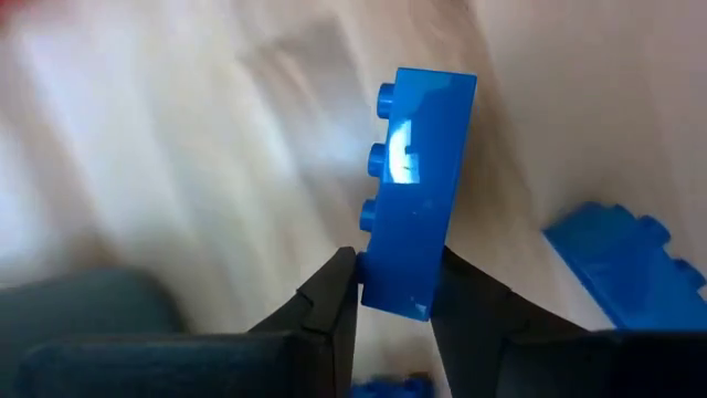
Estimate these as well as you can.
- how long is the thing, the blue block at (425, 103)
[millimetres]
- It measures roughly 62mm.
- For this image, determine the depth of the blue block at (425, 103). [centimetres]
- About 8.6cm.
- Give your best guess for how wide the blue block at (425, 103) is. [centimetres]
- Something like 1.9cm.
